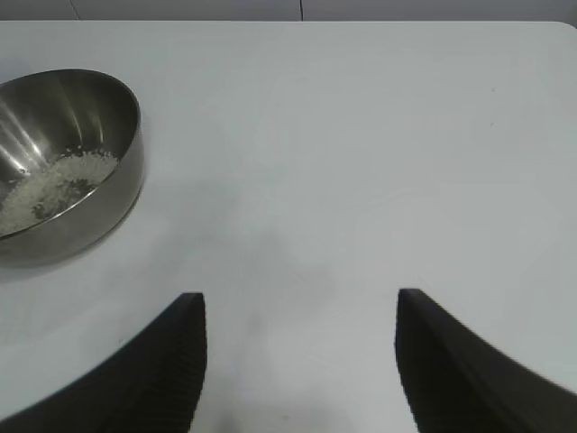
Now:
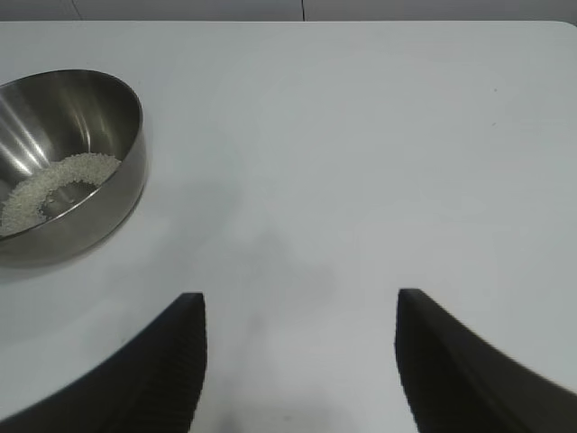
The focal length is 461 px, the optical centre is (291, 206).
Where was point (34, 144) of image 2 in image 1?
[32, 144]
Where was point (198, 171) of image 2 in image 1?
[197, 171]
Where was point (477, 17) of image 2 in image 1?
[475, 16]
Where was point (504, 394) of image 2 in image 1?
on the gripper
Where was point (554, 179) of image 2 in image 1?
[553, 177]
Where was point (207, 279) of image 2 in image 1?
[206, 278]
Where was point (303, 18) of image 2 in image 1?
[301, 18]
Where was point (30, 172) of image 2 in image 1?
[28, 172]
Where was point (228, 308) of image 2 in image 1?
[227, 308]
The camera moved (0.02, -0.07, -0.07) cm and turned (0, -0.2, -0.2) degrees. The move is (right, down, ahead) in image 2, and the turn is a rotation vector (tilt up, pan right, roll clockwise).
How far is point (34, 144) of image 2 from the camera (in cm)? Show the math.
Match in image 1: (32, 144)
Lens distortion: small
Without the rotation = (32, 144) rotated by (0, 0.2, 0.2) degrees = (34, 143)
Shift in y = 143 - 144 = -1 px, too small to triangulate
Depth by eye ~ 42.2 cm
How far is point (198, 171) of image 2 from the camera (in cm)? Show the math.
Match in image 1: (197, 171)
Lens distortion: small
Without the rotation = (197, 171) rotated by (0, 0.2, 0.2) degrees = (199, 171)
Shift in x = 199 - 198 = 1 px, too small to triangulate
Depth by eye ~ 41.2 cm
